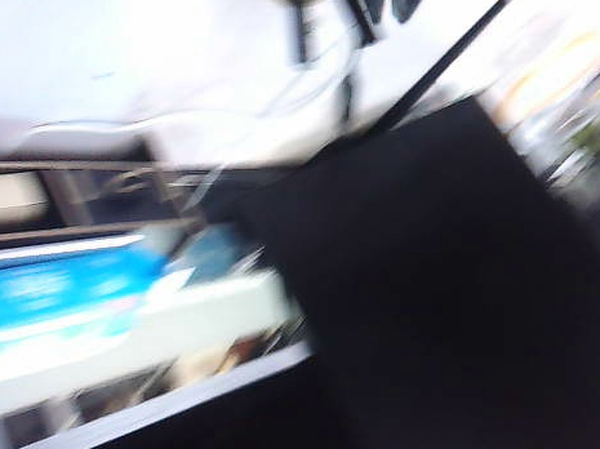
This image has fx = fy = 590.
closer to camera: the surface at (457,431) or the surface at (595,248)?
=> The surface at (457,431)
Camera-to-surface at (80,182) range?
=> Approx. 0.508 meters
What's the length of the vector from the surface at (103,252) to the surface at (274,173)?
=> Approx. 0.338 meters
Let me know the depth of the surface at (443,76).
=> Approx. 0.787 meters
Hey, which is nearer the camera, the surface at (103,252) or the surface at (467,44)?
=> The surface at (103,252)
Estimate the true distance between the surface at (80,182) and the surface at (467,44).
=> Approx. 0.497 meters
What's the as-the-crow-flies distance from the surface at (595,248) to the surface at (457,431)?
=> Approx. 0.278 meters
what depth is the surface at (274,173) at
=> Approx. 0.794 meters
